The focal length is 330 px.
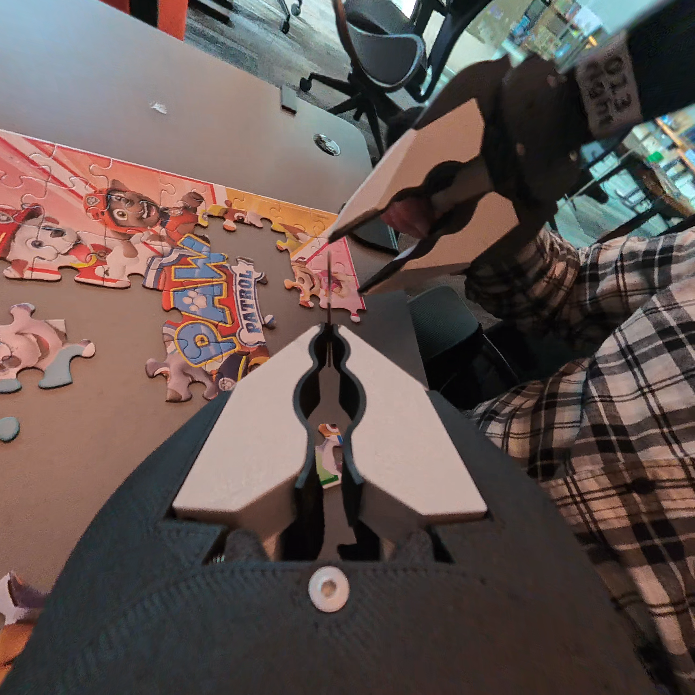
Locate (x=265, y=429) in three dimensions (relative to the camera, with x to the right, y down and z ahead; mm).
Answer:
(-21, 21, 80)

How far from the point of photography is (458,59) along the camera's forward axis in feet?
11.549

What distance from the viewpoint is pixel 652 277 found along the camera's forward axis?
1.112 ft

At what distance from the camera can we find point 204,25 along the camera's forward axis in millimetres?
1784

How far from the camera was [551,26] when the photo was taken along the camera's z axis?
3.500 m

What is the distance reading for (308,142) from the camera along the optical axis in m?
0.383

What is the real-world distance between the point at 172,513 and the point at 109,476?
5.08 inches

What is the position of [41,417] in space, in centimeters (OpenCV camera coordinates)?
(-15.1, 3.5, 15.1)

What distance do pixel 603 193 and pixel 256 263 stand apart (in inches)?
122.83

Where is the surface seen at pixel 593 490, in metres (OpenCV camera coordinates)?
(0.190, 0.112, 0.258)

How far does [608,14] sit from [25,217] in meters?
3.851

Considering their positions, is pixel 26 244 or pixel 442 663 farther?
pixel 26 244

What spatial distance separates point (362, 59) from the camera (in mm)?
354

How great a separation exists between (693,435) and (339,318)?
262 mm

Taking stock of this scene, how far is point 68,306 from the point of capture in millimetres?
181

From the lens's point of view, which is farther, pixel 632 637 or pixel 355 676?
pixel 632 637

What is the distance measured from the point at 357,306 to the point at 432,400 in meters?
0.211

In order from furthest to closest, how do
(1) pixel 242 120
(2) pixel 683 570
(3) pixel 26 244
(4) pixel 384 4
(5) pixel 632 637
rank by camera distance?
(4) pixel 384 4 → (1) pixel 242 120 → (5) pixel 632 637 → (2) pixel 683 570 → (3) pixel 26 244

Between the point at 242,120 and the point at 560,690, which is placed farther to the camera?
the point at 242,120

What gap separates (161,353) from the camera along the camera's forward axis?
194 mm

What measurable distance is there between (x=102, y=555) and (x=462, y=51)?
4716 mm

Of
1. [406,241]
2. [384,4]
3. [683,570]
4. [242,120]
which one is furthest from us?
[384,4]

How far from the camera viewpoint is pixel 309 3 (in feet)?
8.688
